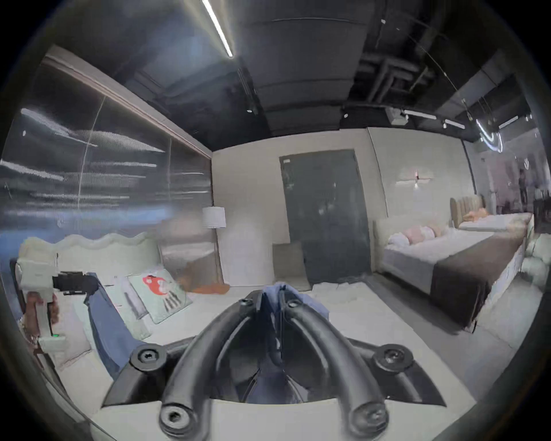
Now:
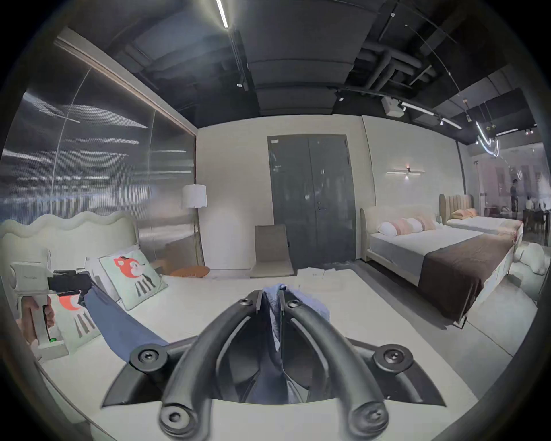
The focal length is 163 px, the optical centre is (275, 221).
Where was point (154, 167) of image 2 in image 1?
[174, 188]
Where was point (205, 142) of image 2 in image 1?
[220, 164]
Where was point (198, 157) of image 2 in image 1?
[214, 178]
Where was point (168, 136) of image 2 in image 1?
[185, 159]
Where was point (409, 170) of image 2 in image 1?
[418, 177]
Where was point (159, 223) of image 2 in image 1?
[180, 243]
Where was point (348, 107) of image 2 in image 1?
[354, 121]
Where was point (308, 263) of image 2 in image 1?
[324, 278]
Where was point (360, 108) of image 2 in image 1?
[365, 120]
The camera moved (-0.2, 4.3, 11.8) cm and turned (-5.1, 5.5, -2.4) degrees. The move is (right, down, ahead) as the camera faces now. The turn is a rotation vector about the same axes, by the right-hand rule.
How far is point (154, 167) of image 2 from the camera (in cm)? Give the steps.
In image 1: (174, 188)
Lens distortion: too large to triangulate
Depth by eye ~ 164.5 cm
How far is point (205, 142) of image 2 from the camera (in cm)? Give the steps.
In image 1: (220, 164)
Lens distortion: too large to triangulate
Depth by eye ~ 269.2 cm
